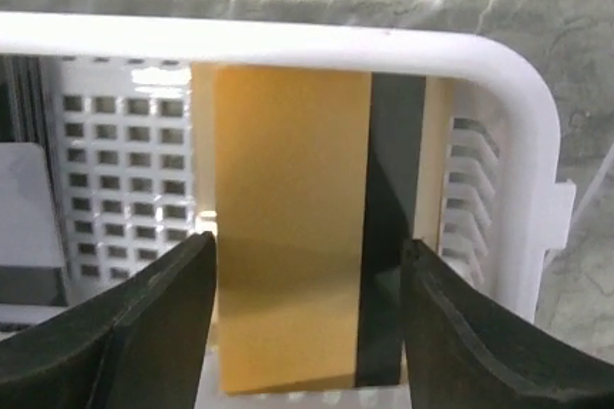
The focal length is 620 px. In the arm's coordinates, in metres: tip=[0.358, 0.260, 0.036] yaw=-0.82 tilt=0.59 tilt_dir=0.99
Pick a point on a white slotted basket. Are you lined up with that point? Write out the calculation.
White slotted basket: at (118, 109)
Spot straight below the gripper: (305, 248)
Gap right in the picture ≈ -0.057 m
Gap up in the picture ≈ 0.027 m
Picture right, in the arm's axes = (cos(yaw), sin(yaw)) = (cos(-0.82), sin(-0.82)) = (0.682, -0.731)
Picture up, in the arm's axes = (-sin(yaw), cos(yaw)) = (0.731, 0.682)
Move = gap right * picture right + gap up * picture up = -0.057 * (0.682, -0.731) + 0.027 * (0.731, 0.682) = (-0.019, 0.060) m
Target = tip + move = (0.358, 0.260) + (-0.019, 0.060) = (0.339, 0.320) m
Length of the move = sqrt((-0.019)^2 + 0.060^2) = 0.063 m
Lined up (within 0.02 m)? 0.063 >= 0.02, so no
